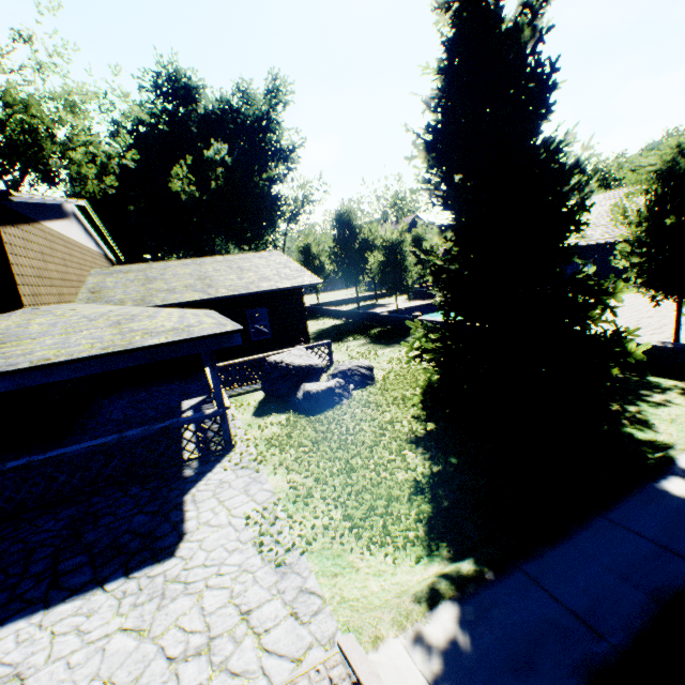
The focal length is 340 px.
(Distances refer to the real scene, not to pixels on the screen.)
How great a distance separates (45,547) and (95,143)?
35.8 metres

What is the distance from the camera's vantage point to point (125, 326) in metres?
7.85

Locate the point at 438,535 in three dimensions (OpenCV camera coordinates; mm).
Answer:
(1370, 2763, 4898)

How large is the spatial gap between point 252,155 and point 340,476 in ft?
180

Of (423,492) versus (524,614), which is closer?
(524,614)

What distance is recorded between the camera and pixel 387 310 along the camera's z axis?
29875 mm

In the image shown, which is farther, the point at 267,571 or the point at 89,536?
the point at 89,536

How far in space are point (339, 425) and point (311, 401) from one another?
1629 millimetres

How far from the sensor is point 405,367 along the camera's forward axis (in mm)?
12797

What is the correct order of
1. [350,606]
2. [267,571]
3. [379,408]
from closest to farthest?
[350,606]
[267,571]
[379,408]

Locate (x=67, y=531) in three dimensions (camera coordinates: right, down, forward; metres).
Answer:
(-4.91, 3.38, 6.12)

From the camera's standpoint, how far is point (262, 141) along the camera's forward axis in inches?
2147

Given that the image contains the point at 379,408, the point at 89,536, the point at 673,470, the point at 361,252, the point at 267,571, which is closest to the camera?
the point at 267,571

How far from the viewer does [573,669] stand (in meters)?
3.13

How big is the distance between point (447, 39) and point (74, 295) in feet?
53.1

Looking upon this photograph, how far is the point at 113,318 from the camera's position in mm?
8531

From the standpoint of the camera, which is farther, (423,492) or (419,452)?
(419,452)

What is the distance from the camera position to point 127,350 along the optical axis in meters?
6.61

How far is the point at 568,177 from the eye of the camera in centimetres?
688

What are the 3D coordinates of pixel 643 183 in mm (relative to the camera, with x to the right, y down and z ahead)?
(8625, -4550, 9805)

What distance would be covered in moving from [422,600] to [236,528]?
3176 mm

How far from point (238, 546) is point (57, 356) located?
4785 millimetres

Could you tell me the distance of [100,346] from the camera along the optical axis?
6766 mm
